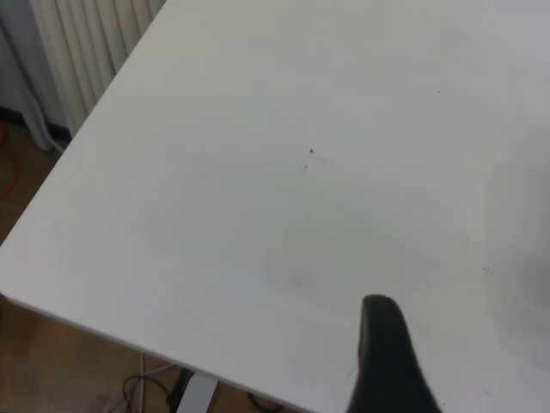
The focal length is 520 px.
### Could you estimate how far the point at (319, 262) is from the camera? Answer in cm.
The depth is 46.1 cm.

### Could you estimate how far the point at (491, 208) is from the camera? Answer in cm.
The depth is 50.5 cm.

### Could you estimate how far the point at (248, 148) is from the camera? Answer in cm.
The depth is 51.5 cm.

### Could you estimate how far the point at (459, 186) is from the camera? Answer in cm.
The depth is 51.4 cm.

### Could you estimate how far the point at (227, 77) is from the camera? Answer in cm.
The depth is 55.5 cm.

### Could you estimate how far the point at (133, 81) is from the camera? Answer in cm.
The depth is 54.3 cm.

